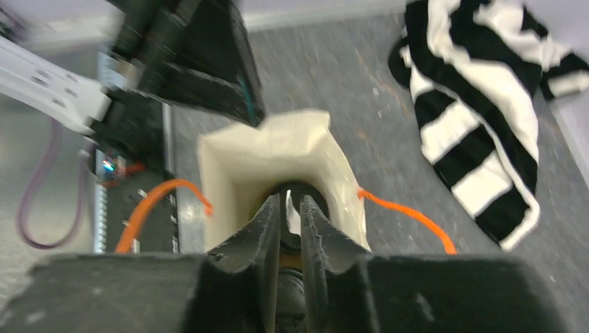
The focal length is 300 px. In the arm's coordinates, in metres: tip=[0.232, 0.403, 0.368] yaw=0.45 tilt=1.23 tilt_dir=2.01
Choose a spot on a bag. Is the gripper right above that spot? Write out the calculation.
Bag: pixel (280, 152)
Spot straight below the gripper: (285, 242)
Error right in the picture ≈ -0.006 m
Error up in the picture ≈ 0.078 m
Picture right, in the arm's axes = (cos(yaw), sin(yaw)) = (cos(0.45), sin(0.45)) = (0.900, 0.435)
Picture up, in the arm's axes = (-sin(yaw), cos(yaw)) = (-0.435, 0.900)
Move = error right × picture right + error up × picture up = -0.006 × (0.900, 0.435) + 0.078 × (-0.435, 0.900) = (-0.039, 0.068) m
Goal = tip + move = (0.232, 0.403) + (-0.039, 0.068) = (0.193, 0.471) m
Length of the move = √((-0.039)² + 0.068²) = 0.078 m
Lined up (within 0.02 m)? 0.078 ≥ 0.02, so no
